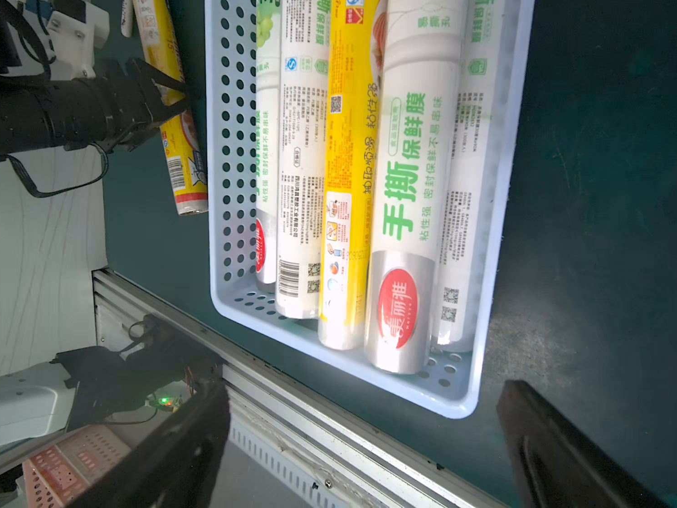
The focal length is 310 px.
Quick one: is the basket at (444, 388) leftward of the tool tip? No
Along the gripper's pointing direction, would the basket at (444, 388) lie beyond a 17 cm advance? No
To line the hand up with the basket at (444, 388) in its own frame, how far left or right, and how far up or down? 5.3 cm to the right and 9.3 cm down
